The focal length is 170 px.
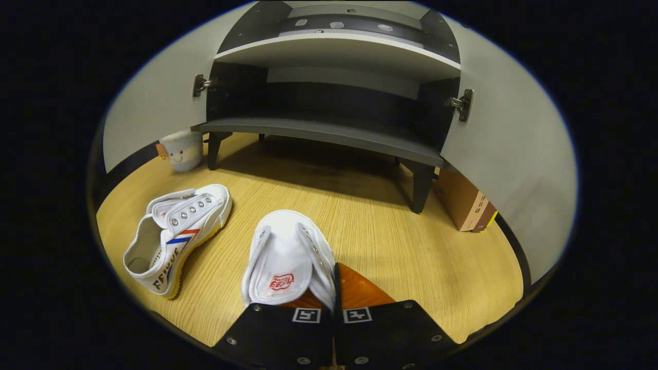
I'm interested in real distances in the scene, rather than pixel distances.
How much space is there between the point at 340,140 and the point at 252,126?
14.2cm

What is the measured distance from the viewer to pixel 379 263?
190mm

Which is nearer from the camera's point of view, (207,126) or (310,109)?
(207,126)

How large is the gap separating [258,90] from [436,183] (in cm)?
59.6

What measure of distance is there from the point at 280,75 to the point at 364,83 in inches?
10.04

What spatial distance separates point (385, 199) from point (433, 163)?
0.131 meters

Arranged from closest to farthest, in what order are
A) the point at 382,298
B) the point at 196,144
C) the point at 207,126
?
the point at 382,298
the point at 207,126
the point at 196,144

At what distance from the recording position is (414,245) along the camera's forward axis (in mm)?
220

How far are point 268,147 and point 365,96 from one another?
0.329 metres

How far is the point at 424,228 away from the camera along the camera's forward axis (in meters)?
0.255

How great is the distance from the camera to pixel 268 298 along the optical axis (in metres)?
0.081

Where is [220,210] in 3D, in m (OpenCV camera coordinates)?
(-0.146, 0.033, 0.183)

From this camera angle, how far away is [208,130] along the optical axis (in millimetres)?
226

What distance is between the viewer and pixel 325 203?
28.1 centimetres

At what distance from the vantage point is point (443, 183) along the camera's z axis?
33.5cm

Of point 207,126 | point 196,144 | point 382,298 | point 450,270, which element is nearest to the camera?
point 382,298

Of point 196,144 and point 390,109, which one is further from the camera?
point 390,109

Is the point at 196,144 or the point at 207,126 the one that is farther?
the point at 196,144

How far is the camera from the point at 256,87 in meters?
0.363

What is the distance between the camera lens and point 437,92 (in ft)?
0.800

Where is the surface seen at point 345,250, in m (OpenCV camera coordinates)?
(0.021, 0.092, 0.204)

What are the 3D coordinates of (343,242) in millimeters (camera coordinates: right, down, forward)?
(19, 84, 215)

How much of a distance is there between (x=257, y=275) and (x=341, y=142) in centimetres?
20.8
